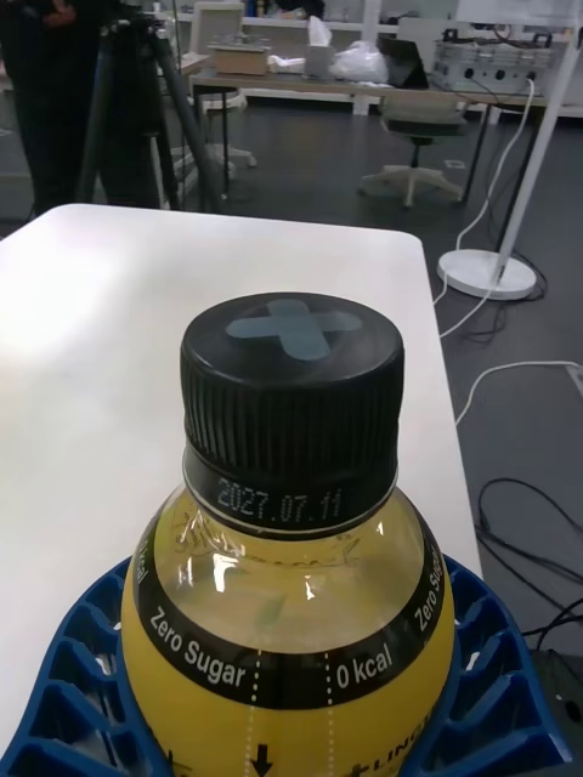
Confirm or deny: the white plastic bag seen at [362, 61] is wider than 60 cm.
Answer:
No.
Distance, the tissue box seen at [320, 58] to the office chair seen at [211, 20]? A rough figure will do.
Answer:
They're about 109 cm apart.
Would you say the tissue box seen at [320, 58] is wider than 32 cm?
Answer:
No.
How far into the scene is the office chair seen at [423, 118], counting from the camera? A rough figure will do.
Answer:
Roughly 271 cm.
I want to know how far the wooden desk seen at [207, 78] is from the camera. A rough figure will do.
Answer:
217 cm.
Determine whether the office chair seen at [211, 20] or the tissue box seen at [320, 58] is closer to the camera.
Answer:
The tissue box is the nearer one.
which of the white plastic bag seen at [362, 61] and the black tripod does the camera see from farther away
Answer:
The white plastic bag is farther.
